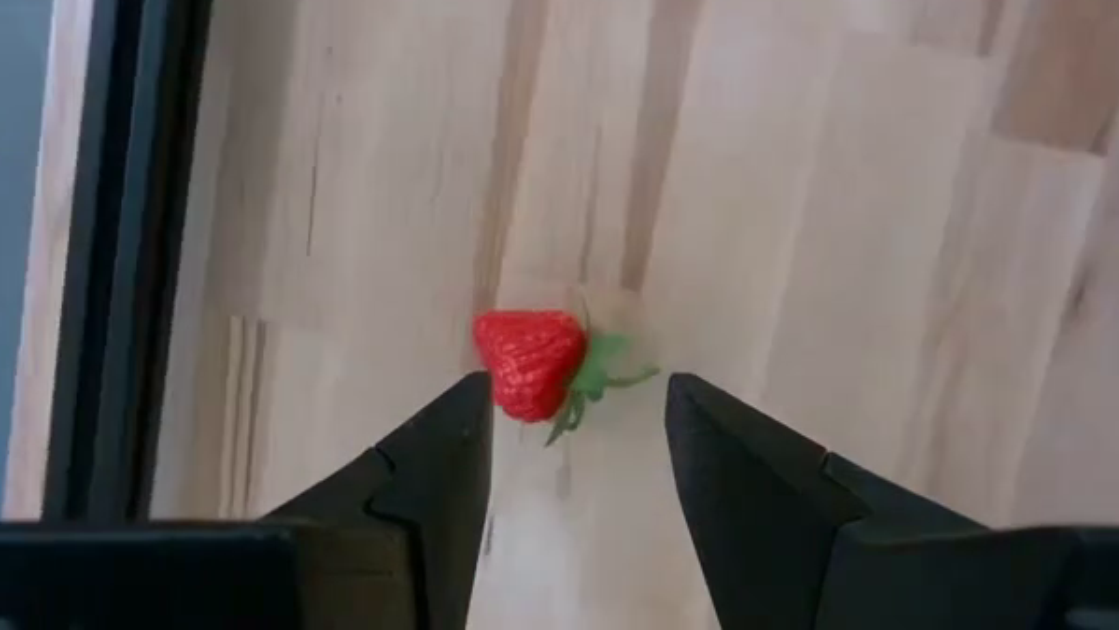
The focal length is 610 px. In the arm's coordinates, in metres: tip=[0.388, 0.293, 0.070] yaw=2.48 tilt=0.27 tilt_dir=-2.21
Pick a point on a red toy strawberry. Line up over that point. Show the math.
Red toy strawberry: at (546, 357)
Spot straight below the gripper: (577, 355)
Offset right in the image: about -0.009 m
Offset up in the image: about 0.000 m
Image right, in the arm's axes = (cos(yaw), sin(yaw)) = (cos(2.48), sin(2.48)) = (-0.789, 0.614)
Image up, in the arm's axes = (-sin(yaw), cos(yaw)) = (-0.614, -0.789)
Move = offset right * image right + offset up * image up = -0.009 * (-0.789, 0.614) + 0.000 * (-0.614, -0.789) = (0.007, -0.006) m
New position = tip + move = (0.388, 0.293) + (0.007, -0.006) = (0.395, 0.287) m
Distance to move = sqrt(0.007^2 + (-0.006)^2) = 0.009 m
Lined up before moving (within 0.02 m)? 0.009 < 0.02, so yes
